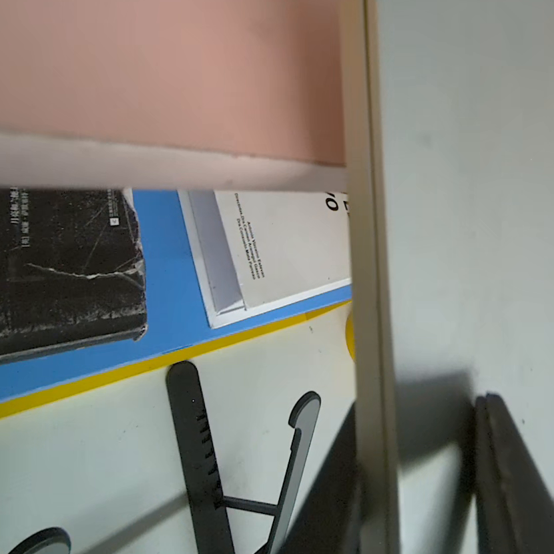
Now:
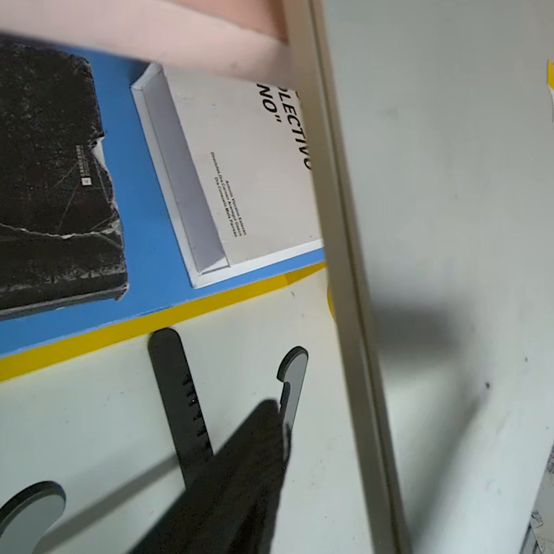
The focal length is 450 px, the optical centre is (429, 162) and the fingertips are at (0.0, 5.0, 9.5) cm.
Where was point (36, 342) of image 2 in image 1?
[56, 380]
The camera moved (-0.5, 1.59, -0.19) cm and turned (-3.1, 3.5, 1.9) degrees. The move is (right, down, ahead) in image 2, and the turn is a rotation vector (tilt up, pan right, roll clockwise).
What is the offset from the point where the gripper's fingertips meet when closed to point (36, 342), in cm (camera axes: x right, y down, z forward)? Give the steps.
In image 1: (56, 380)
Lens distortion: small
Corrected for the turn = (56, 380) rotated by (3.1, -3.5, -1.9) degrees = (25, 374)
Disparity in y = 374 - 342 = 32 px
Pixels from centre = 374 - 162 = 212 px
Depth = (focal length * move down - pixels from centre * move ahead) / disparity = (450 * 1.59 - 212 * (-0.19)) / 32 = (715.5 - (-40.28)) / 32 = 755.78 / 32 = 23.6 cm
Right of the camera ≈ -20.7 cm
Down from the camera ≈ 8.9 cm
From the fingertips = (right, down, depth) - fingertips = (-20.7, 8.9, 23.6) - (0.0, 5.0, 9.5) = (-20.7, 3.9, 14.1) cm
If I closed now, would that point be between the fingertips? no
